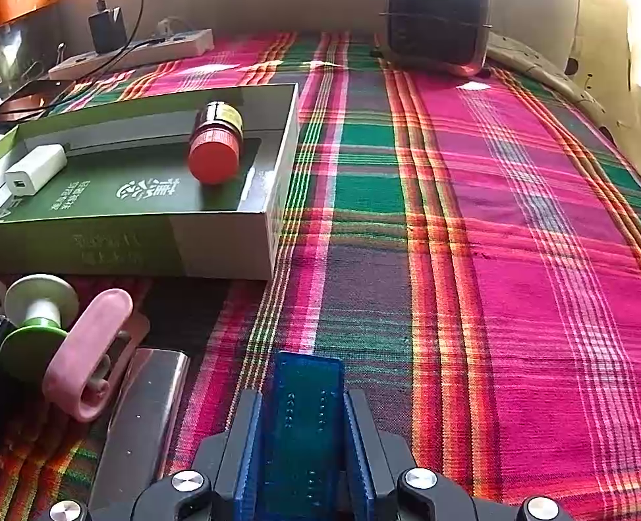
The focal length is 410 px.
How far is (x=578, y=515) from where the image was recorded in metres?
0.092

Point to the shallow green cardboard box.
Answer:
(115, 248)

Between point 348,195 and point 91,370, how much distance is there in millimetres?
153

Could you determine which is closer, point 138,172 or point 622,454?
point 622,454

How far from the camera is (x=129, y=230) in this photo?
152 mm

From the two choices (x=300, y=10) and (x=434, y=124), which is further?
(x=300, y=10)

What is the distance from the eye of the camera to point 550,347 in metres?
0.143

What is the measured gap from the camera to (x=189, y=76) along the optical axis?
1.281 feet

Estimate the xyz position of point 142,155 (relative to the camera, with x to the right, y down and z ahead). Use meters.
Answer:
(-0.122, -0.076, 0.258)

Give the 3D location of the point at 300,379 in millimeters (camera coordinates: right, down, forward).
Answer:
(-6, 35, 117)

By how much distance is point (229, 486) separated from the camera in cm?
7.1

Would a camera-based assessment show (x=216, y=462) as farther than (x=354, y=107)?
No

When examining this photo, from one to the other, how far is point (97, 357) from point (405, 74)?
38.9 cm

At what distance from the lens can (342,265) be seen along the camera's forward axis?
0.177 meters

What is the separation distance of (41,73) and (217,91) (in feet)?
2.005

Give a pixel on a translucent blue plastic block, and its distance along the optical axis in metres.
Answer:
(305, 439), 0.106 metres

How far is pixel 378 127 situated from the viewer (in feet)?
0.930

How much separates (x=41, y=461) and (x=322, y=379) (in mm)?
107

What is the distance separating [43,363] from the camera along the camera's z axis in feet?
0.397
